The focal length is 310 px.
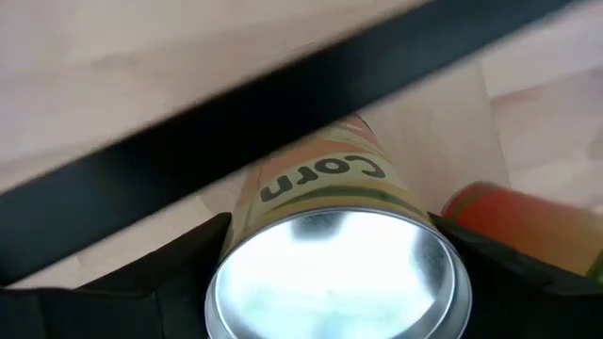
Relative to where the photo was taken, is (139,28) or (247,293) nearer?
(247,293)

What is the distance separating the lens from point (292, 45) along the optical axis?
0.698 ft

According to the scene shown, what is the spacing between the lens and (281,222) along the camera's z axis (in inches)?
2.82

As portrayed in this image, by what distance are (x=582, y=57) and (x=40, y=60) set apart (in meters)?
0.420

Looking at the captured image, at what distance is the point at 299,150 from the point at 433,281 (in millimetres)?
55

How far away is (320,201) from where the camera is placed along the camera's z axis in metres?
0.072

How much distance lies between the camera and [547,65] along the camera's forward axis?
0.264 meters

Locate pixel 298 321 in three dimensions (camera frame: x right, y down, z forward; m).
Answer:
(0.000, 0.043, 0.086)

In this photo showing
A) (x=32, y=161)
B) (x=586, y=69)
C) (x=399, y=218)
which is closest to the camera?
(x=399, y=218)

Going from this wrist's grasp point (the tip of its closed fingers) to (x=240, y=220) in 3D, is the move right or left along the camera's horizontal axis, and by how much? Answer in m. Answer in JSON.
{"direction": "left", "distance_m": 0.026}

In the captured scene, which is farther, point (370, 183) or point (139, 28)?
point (139, 28)

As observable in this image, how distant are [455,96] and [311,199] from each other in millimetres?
179

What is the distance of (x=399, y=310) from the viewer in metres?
0.087

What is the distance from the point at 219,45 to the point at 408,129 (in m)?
0.138

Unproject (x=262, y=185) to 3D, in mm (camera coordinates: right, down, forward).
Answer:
(-11, 4, 89)

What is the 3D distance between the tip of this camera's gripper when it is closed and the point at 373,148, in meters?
0.031

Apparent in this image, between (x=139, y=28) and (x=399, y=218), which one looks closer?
(x=399, y=218)

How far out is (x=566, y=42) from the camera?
10.38 inches

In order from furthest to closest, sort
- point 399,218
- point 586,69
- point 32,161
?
1. point 586,69
2. point 32,161
3. point 399,218

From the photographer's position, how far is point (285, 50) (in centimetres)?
21.3

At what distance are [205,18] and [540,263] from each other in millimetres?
211

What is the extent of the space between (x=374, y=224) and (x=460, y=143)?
169 millimetres

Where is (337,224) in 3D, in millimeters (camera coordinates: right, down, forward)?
(10, 13, 77)

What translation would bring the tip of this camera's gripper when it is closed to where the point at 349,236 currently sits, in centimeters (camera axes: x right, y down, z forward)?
(0.2, -0.2, -3.0)

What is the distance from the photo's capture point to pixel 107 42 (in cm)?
18.8

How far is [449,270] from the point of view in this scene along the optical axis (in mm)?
85

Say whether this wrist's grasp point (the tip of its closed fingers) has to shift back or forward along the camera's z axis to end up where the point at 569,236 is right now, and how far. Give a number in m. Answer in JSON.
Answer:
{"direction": "forward", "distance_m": 0.038}
